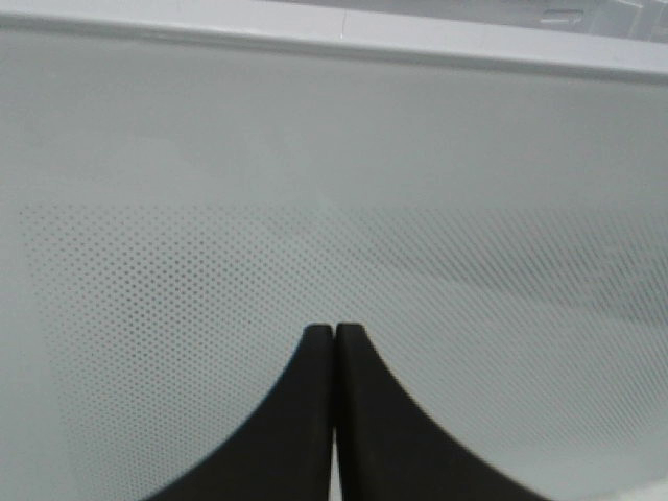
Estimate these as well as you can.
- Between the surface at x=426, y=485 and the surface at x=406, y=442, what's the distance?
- approx. 1.1 cm
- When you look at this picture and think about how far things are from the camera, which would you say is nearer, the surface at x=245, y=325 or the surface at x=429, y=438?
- the surface at x=429, y=438
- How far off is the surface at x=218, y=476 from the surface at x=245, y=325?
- approx. 20.2 cm
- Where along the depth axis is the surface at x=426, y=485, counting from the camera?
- approx. 6.1 cm
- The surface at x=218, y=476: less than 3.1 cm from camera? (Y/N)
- N
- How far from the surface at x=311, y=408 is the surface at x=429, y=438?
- approx. 1.9 cm
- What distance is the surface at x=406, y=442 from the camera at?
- approx. 7.2 cm
